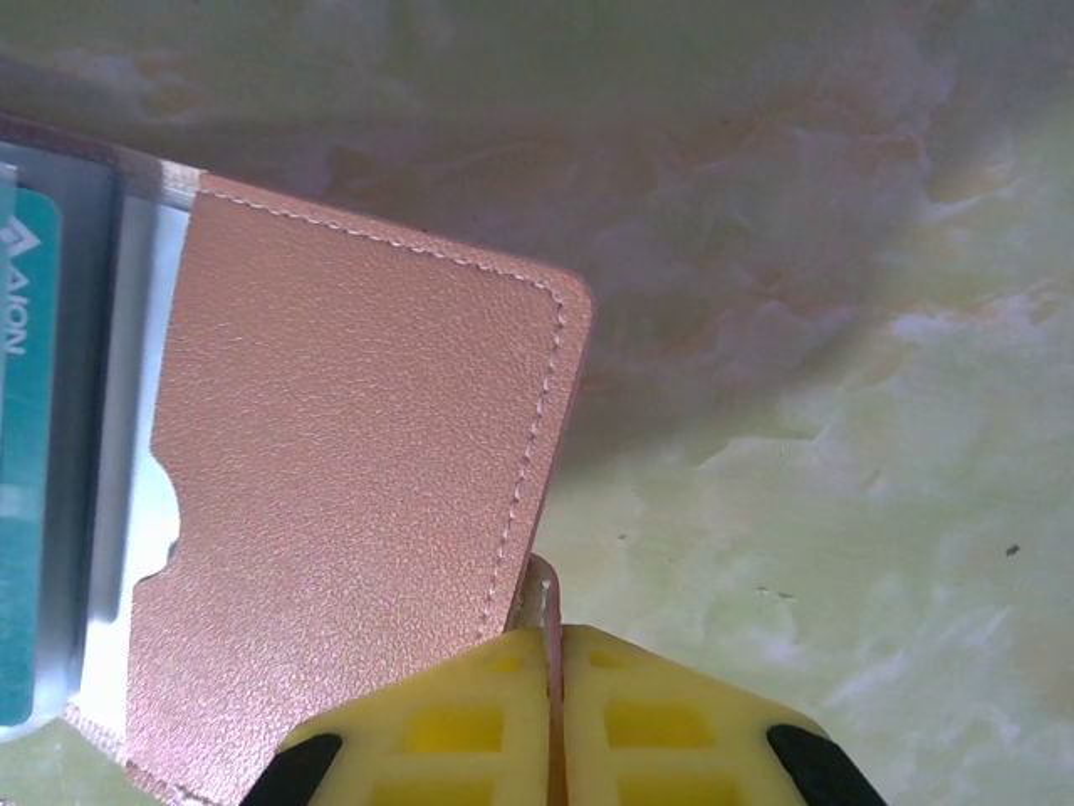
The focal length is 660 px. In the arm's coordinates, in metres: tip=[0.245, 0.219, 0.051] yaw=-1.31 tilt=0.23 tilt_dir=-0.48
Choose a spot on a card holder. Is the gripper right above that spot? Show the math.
Card holder: pixel (366, 376)
Spot straight below the gripper: (518, 532)
Gap right in the picture ≈ -0.023 m
Gap up in the picture ≈ 0.040 m
Picture right, in the arm's axes = (cos(yaw), sin(yaw)) = (cos(-1.31), sin(-1.31)) = (0.258, -0.966)
Picture up, in the arm's axes = (-sin(yaw), cos(yaw)) = (0.966, 0.258)
Move = gap right × picture right + gap up × picture up = -0.023 × (0.258, -0.966) + 0.040 × (0.966, 0.258) = (0.033, 0.033) m
New position = tip + move = (0.245, 0.219) + (0.033, 0.033) = (0.278, 0.252) m
Distance to move = √(0.033² + 0.033²) = 0.047 m
Lined up (within 0.02 m)? 0.047 ≥ 0.02, so no
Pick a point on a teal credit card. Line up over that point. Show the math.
Teal credit card: pixel (31, 230)
Spot straight below the gripper: (518, 532)
Gap right in the picture ≈ -0.067 m
Gap up in the picture ≈ 0.061 m
Picture right, in the arm's axes = (cos(yaw), sin(yaw)) = (cos(-1.31), sin(-1.31)) = (0.258, -0.966)
Picture up, in the arm's axes = (-sin(yaw), cos(yaw)) = (0.966, 0.258)
Move = gap right × picture right + gap up × picture up = -0.067 × (0.258, -0.966) + 0.061 × (0.966, 0.258) = (0.042, 0.080) m
New position = tip + move = (0.245, 0.219) + (0.042, 0.080) = (0.287, 0.299) m
Distance to move = √(0.042² + 0.080²) = 0.090 m
Lined up before moving (within 0.02 m)? 0.090 ≥ 0.02, so no
